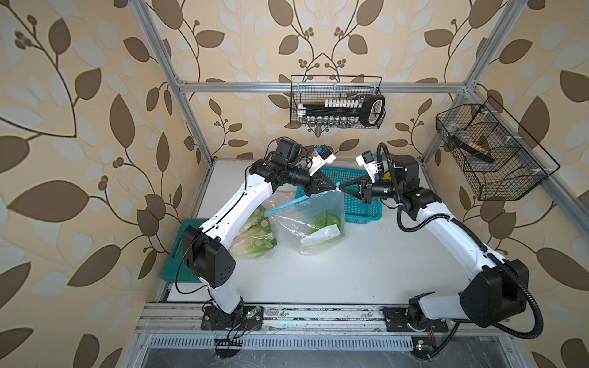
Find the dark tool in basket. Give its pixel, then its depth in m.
(482, 156), 0.764 m
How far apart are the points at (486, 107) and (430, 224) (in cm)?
59.1
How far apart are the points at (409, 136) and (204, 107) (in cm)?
100.3
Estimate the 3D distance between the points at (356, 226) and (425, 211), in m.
0.444
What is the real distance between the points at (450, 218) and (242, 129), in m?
0.944
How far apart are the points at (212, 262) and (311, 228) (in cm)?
39.3
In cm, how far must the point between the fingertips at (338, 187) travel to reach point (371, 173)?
11.1
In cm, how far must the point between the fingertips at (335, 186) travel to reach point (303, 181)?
11.9
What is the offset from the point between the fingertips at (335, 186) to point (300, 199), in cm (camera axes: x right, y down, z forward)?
-11.1, 4.4, 3.3
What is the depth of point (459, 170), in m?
0.774
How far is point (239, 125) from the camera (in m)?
1.102
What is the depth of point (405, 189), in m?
0.610
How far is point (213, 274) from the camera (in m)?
0.455
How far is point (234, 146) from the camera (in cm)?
120.9
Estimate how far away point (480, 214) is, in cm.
88.6
